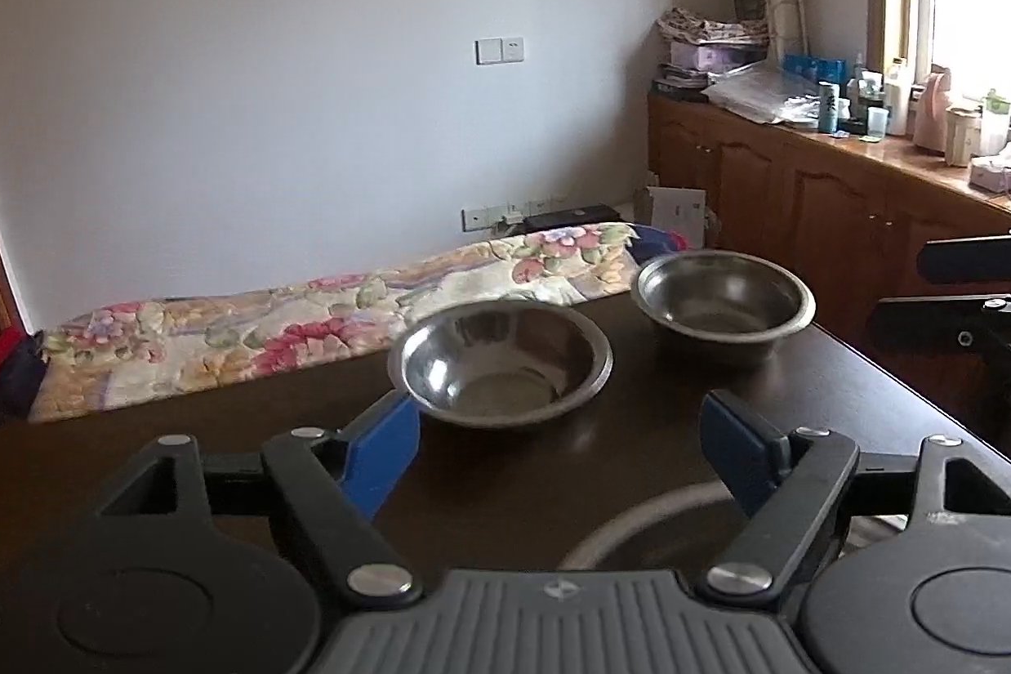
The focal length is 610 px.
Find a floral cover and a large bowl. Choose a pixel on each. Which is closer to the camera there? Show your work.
Floral cover: pixel (119, 356), depth: about 94.2 cm
Large bowl: pixel (496, 363), depth: about 40.2 cm
Compare the depths: 40.2 < 94.2
Closer: large bowl
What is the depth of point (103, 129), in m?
1.535
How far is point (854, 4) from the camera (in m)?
1.681
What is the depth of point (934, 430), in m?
0.322
